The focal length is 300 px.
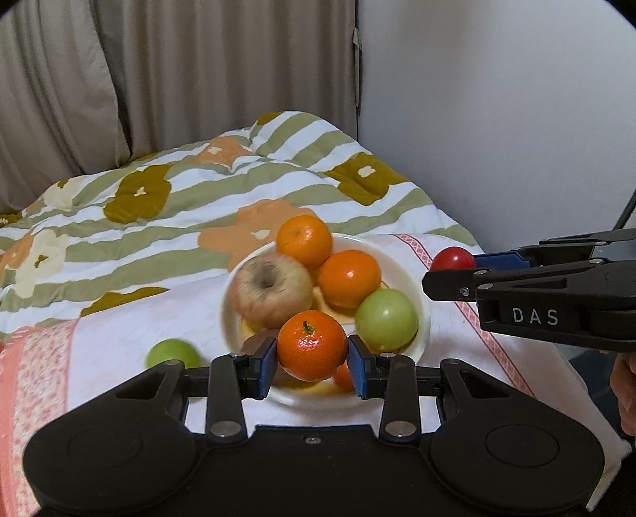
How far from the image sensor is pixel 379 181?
0.766 m

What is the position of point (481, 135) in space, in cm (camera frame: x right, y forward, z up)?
(48.7, 68.7, 40.9)

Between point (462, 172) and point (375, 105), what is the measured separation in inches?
21.38

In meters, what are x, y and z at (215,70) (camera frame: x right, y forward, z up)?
(-0.398, 0.948, 0.835)

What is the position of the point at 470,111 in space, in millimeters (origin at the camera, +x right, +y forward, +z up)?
(464, 687, 486)

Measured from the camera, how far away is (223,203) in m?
0.728

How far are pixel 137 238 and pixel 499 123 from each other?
1011mm

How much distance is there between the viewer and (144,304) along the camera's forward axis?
31.2cm

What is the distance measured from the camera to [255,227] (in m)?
0.679

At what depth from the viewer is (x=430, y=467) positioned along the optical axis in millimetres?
48

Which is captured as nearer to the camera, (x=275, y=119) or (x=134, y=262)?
(x=134, y=262)

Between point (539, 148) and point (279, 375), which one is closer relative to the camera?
point (279, 375)

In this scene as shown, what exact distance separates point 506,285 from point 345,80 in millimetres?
1341

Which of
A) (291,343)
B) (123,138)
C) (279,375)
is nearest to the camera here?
(291,343)

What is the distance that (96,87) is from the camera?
65.9 cm

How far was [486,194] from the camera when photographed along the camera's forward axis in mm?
757

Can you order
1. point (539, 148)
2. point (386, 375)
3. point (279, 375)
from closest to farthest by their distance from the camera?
point (386, 375) < point (279, 375) < point (539, 148)

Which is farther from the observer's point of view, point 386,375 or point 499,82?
point 499,82

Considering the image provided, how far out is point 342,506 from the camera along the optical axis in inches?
1.57

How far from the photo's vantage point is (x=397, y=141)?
1.077 metres

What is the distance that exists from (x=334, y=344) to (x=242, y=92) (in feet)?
4.176

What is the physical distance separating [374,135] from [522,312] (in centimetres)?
131.4

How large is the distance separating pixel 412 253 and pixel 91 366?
16.04 inches
